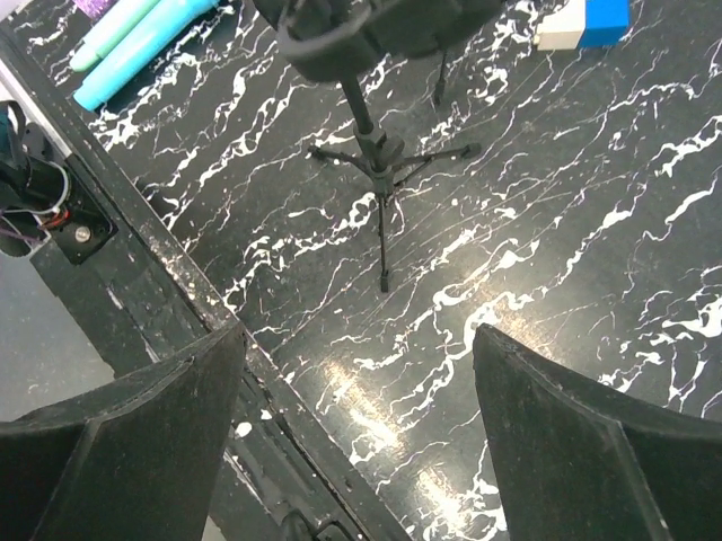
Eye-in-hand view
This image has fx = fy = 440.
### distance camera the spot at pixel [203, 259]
Around 50.2 cm

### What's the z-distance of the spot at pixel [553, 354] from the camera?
Around 42.5 cm

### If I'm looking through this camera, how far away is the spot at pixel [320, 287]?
Around 47.4 cm

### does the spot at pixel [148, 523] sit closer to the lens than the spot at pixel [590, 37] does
Yes

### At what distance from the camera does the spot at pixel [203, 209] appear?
Around 51.0 cm

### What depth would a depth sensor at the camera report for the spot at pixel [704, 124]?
Around 42.8 cm

